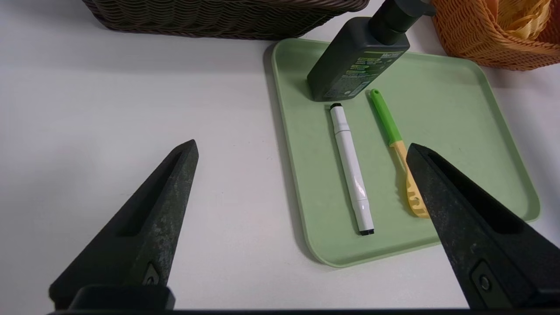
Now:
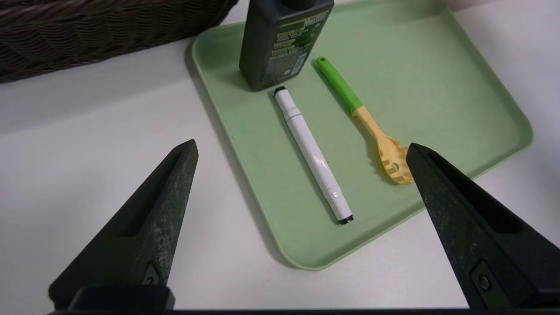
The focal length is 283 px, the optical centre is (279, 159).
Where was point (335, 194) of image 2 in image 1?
[363, 206]
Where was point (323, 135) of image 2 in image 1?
[362, 155]
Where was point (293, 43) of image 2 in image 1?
[365, 69]
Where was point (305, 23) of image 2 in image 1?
[382, 56]
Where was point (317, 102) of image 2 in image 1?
[363, 126]
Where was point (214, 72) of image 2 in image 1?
[284, 75]
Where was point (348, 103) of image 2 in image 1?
[389, 135]
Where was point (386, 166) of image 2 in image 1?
[410, 197]
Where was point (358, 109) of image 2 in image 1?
[397, 142]
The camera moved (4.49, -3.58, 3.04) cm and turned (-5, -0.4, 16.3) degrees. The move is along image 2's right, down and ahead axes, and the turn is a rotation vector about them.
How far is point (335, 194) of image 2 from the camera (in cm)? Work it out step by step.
Same point in image 1: (363, 206)
Lens distortion: small
With the camera's turn undone = (363, 206) rotated by (5, 0.4, -16.3) degrees = (371, 156)
Shift in y = 156 - 194 = -38 px
Pixels from centre = 156 - 159 = -3 px
Depth = (focal length · move down - pixels from centre · move ahead) / shift = (283 · (-3.58) - (-3) · 3.04) / (-38) = (-1013.14 - (-9.12)) / (-38) = -1004.02 / (-38) = 26.4 cm
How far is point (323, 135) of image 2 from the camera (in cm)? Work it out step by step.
Same point in image 1: (362, 155)
Lens distortion: small
With the camera's turn undone = (362, 155) rotated by (5, 0.4, -16.3) degrees = (357, 107)
Shift in x = 357 - 323 = 34 px
Pixels from centre = 357 - 279 = 78 px
Depth = (focal length · move right - pixels from centre · move ahead) / shift = (283 · 4.49 - 78 · 3.04) / 34 = (1270.67 - 237.12) / 34 = 1033.55 / 34 = 30.4 cm
